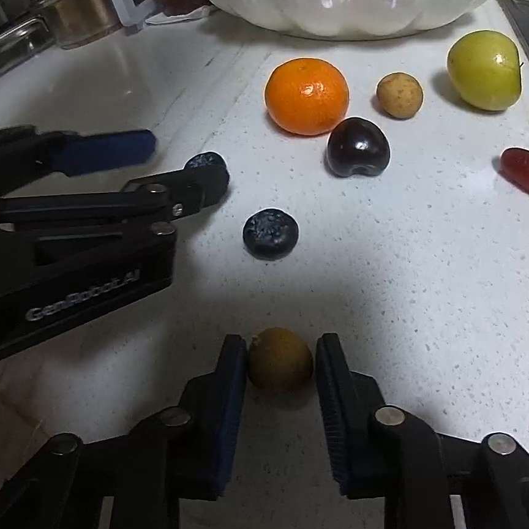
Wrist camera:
After a quarter turn clockwise of the image, which of the dark round plum-like fruit at <358, 149> or the yellow-green fruit at <483, 60> lies closer to the left edge?
The dark round plum-like fruit.
Should I tell a person facing the camera to turn to their right from the small orange fruit at <307, 97> to find the yellow-green fruit at <483, 60>?
No.
If the aim is to nudge the yellow-green fruit at <483, 60> so it ends up further from the small orange fruit at <307, 97>, should the gripper contact the yellow-green fruit at <483, 60> on its left or right side from the camera's perspective?
Left.
Which is nearer to bumping into the top border of the picture: the dark round plum-like fruit at <358, 149> or the yellow-green fruit at <483, 60>?
The yellow-green fruit.
